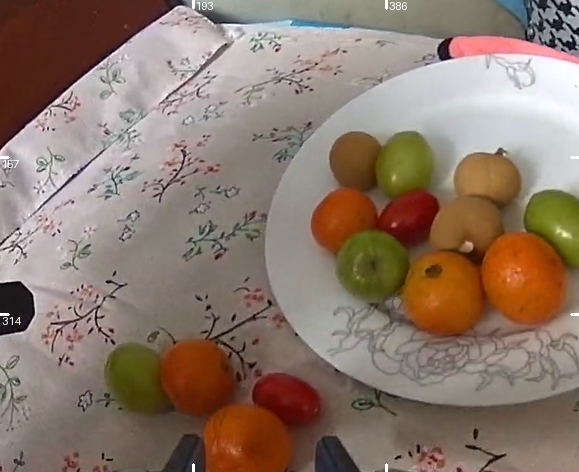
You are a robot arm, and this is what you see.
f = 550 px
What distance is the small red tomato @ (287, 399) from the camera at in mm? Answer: 203
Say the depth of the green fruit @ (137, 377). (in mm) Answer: 223
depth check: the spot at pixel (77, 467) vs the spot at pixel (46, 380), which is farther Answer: spot at pixel (46, 380)
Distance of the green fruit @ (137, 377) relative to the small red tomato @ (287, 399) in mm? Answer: 67
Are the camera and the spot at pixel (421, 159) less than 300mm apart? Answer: yes
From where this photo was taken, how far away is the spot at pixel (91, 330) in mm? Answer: 280
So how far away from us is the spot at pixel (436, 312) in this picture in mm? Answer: 201
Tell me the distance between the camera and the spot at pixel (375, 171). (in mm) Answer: 272
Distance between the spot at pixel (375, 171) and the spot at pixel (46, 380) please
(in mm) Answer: 200
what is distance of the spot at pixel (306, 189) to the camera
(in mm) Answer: 289
